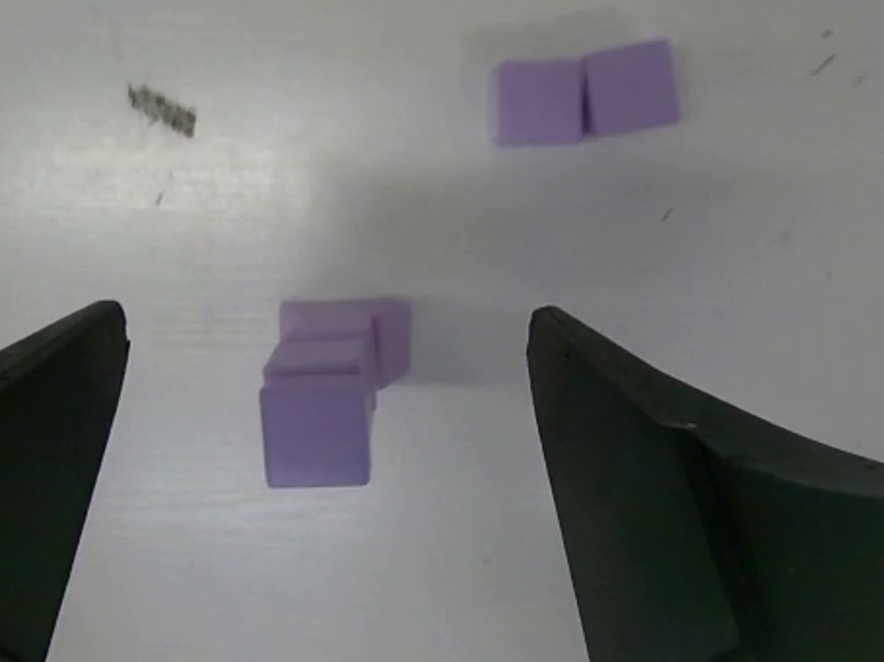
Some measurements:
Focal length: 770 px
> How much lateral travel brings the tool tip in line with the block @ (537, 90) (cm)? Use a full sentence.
The left-right offset of the block @ (537, 90) with respect to the end effector is 7.0 cm right.
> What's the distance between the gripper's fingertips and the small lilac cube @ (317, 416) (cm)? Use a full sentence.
Measured at the fingertips, my distance to the small lilac cube @ (317, 416) is 7.4 cm.
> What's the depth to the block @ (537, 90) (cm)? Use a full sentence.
As far as I can tell, the block @ (537, 90) is 26.9 cm from the camera.
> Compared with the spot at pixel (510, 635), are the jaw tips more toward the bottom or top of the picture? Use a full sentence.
The jaw tips are nearer the top of the picture than the spot at pixel (510, 635).
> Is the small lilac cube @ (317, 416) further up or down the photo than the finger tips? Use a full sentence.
In the photo, the small lilac cube @ (317, 416) appears further down.
